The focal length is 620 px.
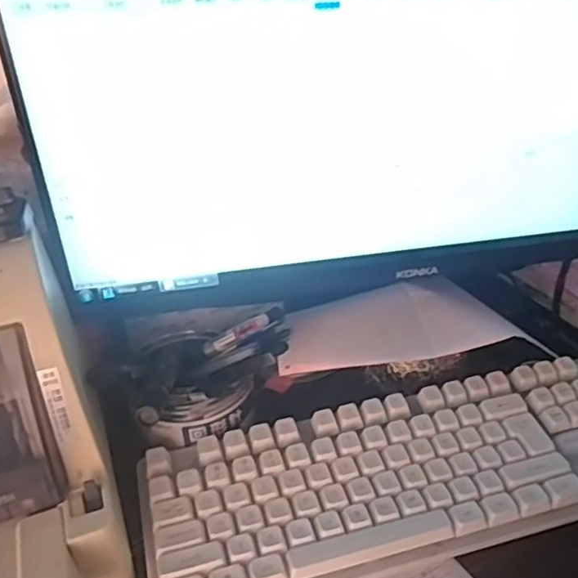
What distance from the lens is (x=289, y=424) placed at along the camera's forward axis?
451 millimetres

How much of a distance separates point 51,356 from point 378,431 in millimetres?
226

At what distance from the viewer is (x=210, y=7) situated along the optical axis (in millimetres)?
404

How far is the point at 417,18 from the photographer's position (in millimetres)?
428

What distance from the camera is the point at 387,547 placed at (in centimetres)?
37.9

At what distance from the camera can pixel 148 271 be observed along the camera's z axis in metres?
0.473

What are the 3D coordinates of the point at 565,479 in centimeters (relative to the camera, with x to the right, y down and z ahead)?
(19.1, 13.2, 40.8)

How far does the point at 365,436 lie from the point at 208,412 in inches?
4.63

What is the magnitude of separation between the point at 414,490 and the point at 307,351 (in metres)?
0.133

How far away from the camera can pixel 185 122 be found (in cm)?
43.6

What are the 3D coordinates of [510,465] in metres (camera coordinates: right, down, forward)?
(0.156, 0.125, 0.418)

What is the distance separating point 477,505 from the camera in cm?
39.2

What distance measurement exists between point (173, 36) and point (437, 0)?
0.575 ft

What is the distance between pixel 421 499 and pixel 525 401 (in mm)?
127

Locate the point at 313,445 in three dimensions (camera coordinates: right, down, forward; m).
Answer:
(0.019, 0.113, 0.437)

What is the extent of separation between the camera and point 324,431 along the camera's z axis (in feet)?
1.471

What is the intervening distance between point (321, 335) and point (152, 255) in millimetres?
143

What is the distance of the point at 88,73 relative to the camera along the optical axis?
40.9 centimetres
